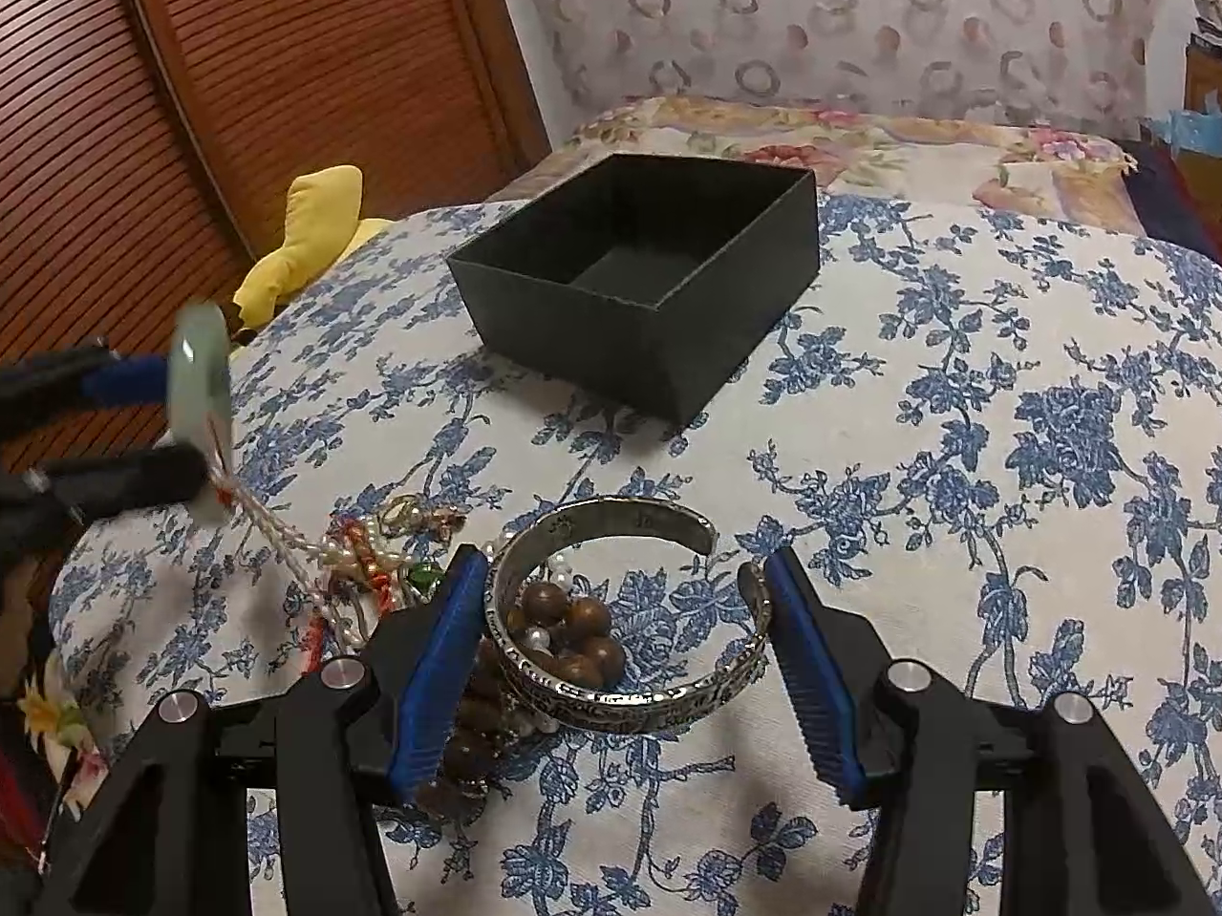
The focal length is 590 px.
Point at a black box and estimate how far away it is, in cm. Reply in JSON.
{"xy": [647, 271], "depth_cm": 32.3}
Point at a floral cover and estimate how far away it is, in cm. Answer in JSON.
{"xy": [1045, 173], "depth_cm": 84.4}
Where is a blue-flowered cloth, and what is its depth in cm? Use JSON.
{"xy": [1029, 444], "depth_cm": 17.9}
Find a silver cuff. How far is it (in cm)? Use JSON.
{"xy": [593, 518], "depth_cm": 14.4}
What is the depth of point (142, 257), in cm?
64.1
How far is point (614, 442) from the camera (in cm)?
23.3
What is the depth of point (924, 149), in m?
1.001
